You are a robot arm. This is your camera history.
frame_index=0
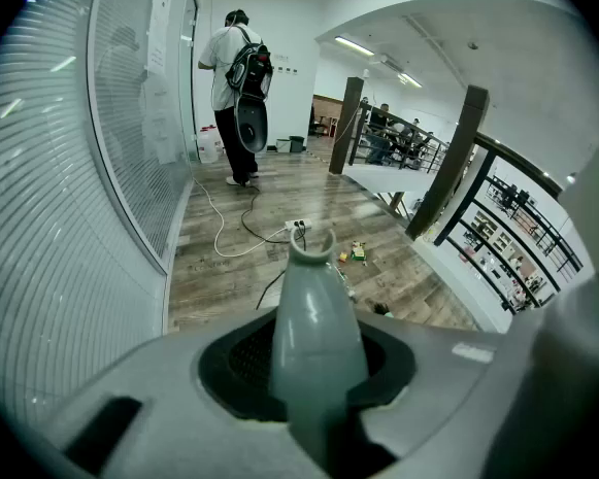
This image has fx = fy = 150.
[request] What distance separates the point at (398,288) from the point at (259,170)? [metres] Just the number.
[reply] 2.12
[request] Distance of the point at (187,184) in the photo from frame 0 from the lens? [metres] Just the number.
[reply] 1.41
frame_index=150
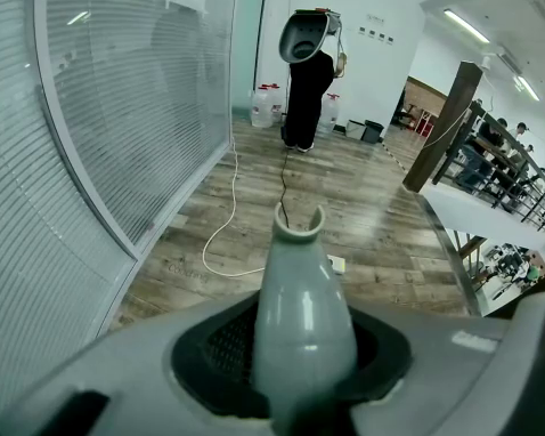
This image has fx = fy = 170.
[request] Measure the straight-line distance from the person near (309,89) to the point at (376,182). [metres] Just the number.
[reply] 1.10
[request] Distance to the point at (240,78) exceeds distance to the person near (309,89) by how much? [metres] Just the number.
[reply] 0.73
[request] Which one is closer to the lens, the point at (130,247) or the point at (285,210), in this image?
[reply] point at (130,247)
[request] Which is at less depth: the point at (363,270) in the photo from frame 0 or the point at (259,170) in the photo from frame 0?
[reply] point at (363,270) in the photo from frame 0
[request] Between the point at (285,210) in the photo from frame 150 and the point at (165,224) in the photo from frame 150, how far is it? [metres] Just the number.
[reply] 0.76
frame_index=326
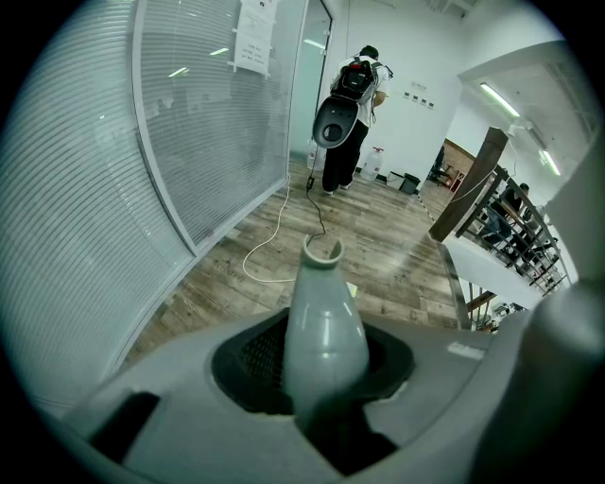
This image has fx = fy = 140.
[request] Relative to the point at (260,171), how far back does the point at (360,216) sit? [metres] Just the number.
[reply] 0.21
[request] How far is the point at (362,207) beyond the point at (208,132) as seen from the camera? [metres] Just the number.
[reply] 0.98
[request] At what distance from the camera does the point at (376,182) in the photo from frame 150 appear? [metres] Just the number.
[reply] 1.55
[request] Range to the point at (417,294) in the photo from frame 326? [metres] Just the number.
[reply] 0.87
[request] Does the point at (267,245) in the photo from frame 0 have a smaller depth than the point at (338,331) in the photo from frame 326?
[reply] No.
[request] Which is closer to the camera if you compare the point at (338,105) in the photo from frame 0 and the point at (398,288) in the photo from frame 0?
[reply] point at (398,288) in the photo from frame 0
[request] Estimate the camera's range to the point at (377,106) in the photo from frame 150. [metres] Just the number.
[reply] 2.06
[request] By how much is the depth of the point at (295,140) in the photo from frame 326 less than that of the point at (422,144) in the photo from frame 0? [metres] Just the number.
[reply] 0.72
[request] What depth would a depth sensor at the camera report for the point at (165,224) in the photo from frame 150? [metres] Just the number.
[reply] 0.96
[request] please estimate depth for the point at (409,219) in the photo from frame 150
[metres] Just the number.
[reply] 1.21
